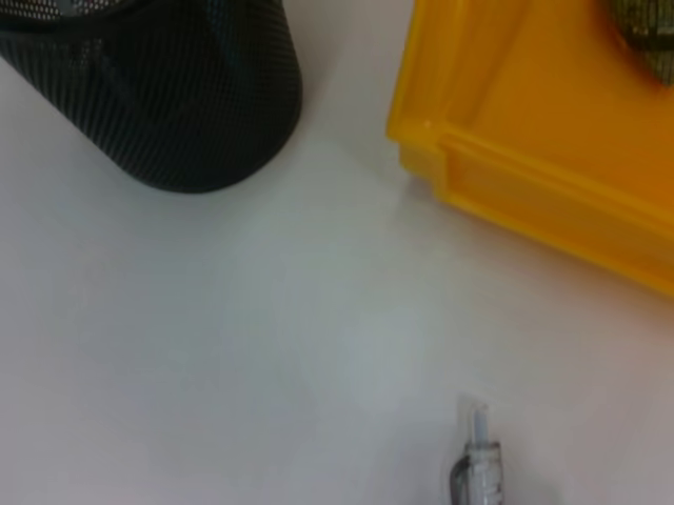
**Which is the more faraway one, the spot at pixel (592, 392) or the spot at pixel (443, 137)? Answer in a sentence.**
The more distant is the spot at pixel (592, 392).

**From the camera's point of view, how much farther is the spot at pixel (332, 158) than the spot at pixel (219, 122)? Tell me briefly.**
About 0.040 meters further away.

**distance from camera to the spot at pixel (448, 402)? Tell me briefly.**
Somewhere near 0.204 meters.

